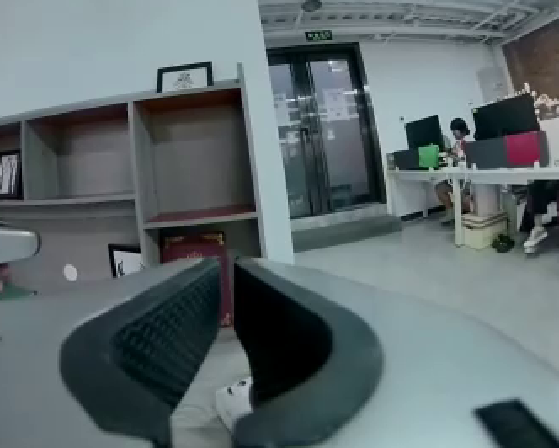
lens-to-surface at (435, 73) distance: 10 ft.
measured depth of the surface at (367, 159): 11 ft.
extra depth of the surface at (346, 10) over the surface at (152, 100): 7 ft.
